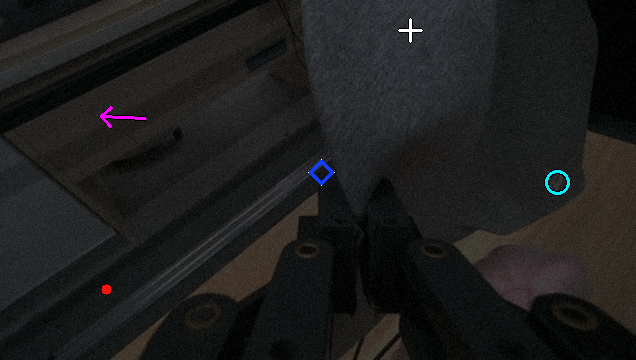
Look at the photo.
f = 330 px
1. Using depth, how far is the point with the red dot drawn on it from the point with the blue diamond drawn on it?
About 92.3 centimeters
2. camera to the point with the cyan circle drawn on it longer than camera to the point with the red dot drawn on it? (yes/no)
No
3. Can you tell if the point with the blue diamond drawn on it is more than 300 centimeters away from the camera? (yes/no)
No
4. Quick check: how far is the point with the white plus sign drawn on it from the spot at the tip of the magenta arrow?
About 126.0 centimeters
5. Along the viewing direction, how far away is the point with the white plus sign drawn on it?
About 8.9 centimeters
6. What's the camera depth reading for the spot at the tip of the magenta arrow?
About 108.3 centimeters
